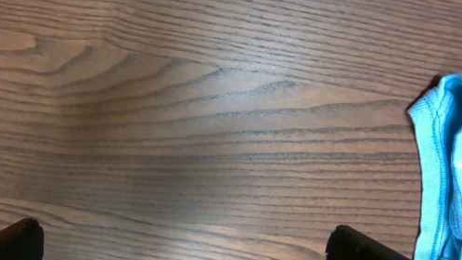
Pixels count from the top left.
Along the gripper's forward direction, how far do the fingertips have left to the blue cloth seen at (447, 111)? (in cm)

13.2 cm

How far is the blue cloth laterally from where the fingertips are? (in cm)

19.1 cm right

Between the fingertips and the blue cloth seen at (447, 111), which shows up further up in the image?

the blue cloth seen at (447, 111)

